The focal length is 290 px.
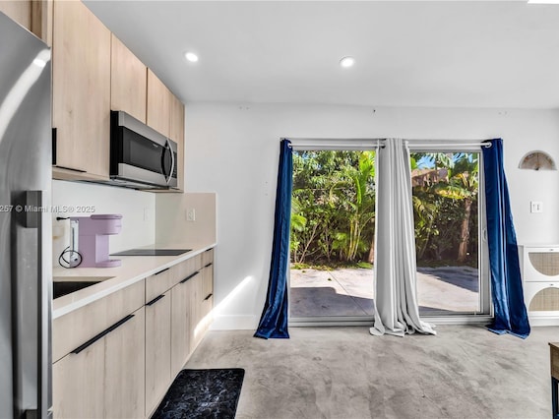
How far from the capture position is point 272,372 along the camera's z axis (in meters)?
2.24

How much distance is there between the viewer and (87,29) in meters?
1.48

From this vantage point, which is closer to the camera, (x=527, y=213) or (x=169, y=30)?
(x=169, y=30)

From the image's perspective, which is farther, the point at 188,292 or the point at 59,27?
the point at 188,292

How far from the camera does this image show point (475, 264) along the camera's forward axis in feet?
10.6

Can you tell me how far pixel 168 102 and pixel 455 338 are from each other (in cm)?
343

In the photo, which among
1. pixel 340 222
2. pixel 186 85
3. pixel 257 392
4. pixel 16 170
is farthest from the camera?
pixel 340 222

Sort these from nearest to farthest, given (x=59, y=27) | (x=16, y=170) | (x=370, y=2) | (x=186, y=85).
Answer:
1. (x=16, y=170)
2. (x=59, y=27)
3. (x=370, y=2)
4. (x=186, y=85)

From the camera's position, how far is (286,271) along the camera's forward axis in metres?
2.97

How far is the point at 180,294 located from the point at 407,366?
184 cm

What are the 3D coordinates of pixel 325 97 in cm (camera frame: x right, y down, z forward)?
(46, -112, 294)

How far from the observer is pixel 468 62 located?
2.26 metres

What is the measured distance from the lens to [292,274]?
3213mm

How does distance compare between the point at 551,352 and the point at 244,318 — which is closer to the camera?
the point at 551,352

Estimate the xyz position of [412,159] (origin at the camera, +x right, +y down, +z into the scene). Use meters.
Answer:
(1.48, -0.55, 3.23)

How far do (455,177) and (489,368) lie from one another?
190 centimetres

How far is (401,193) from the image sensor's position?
9.91 ft

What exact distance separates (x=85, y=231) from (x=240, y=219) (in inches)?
61.1

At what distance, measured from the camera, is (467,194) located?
3.25 metres

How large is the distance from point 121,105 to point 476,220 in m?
3.54

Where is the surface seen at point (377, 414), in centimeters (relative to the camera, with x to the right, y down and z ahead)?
(59, 124, 177)

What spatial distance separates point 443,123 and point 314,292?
2.31 m

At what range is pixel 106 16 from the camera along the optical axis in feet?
5.77
